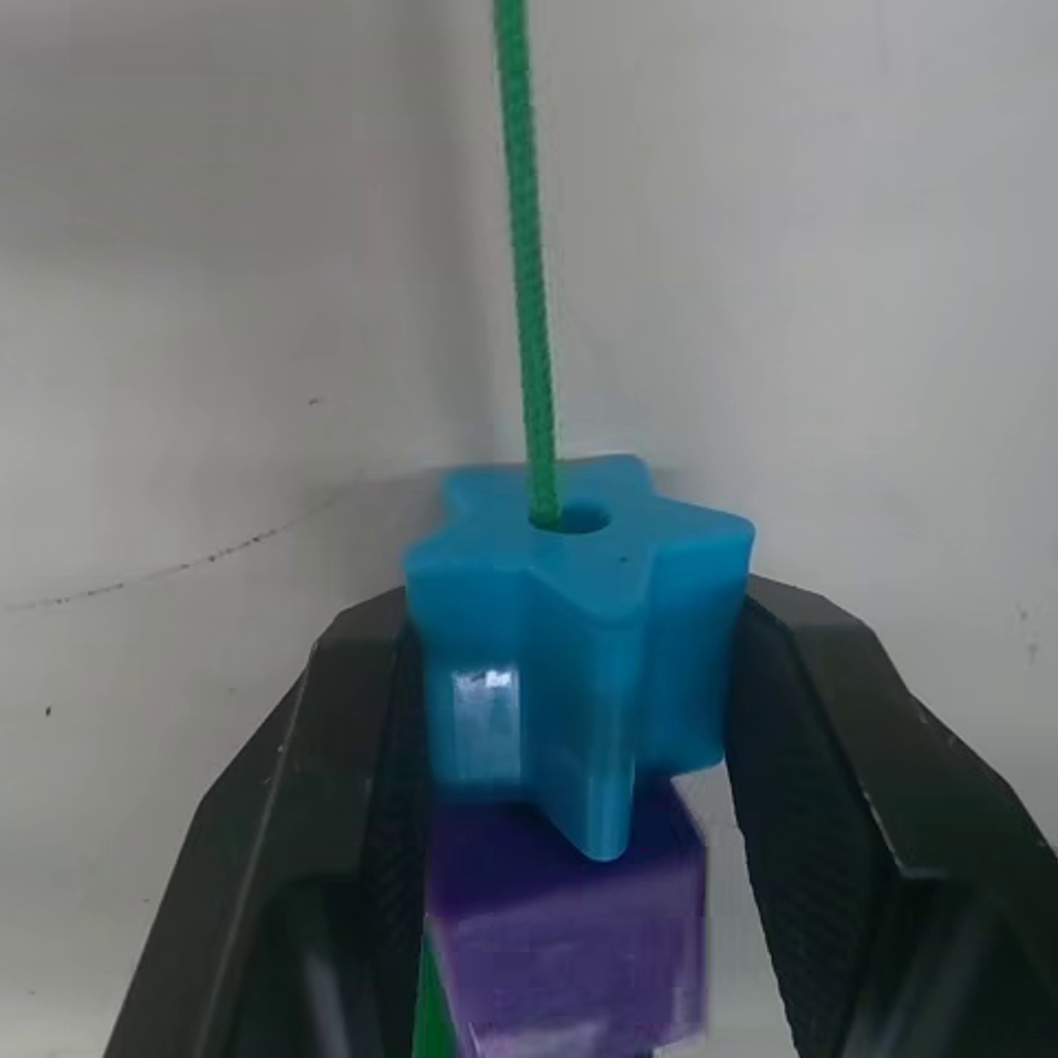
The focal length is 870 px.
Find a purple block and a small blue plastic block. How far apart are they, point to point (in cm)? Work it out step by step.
Purple block: pixel (569, 953), depth ≈ 8.9 cm
Small blue plastic block: pixel (574, 640), depth ≈ 7.5 cm
Difference in the image plane ≈ 3.4 cm
Depth difference = 8.9 - 7.5 = 1.4 cm
Distance = sqrt(difference in the image plane^2 + depth difference^2) = sqrt(3.4^2 + 1.4^2) = 3.7 cm
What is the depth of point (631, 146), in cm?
8.6
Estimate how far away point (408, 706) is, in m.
0.076
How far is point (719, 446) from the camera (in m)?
0.101
